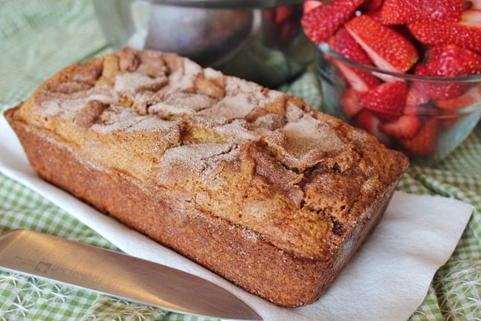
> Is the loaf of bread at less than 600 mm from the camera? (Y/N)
Y
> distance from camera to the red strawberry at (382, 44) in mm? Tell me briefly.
Close to 428 mm.
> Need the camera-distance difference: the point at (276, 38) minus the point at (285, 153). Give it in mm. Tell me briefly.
Depth difference is 146 mm.
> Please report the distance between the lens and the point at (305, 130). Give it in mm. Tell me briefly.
396 mm from the camera.
